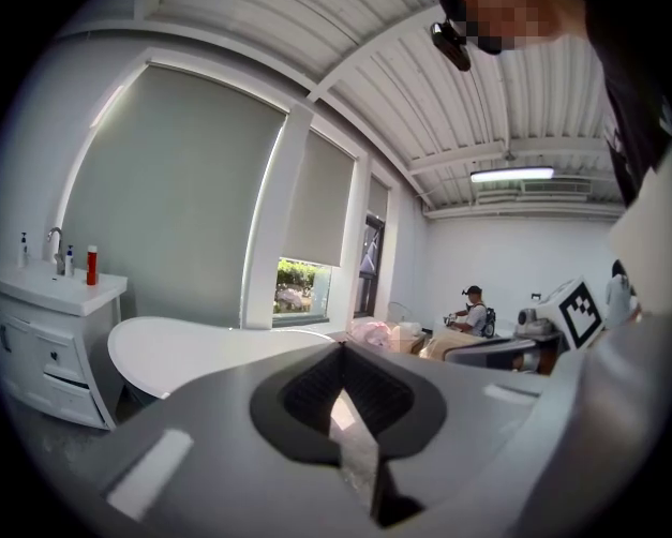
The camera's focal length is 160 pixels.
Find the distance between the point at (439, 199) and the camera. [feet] About 9.3 ft
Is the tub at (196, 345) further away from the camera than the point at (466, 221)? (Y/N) N
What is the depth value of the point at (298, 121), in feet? About 3.8 ft
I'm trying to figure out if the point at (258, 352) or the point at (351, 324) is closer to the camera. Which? The point at (258, 352)
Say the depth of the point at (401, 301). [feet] About 8.0 ft
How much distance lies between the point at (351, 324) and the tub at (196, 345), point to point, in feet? About 4.6 ft
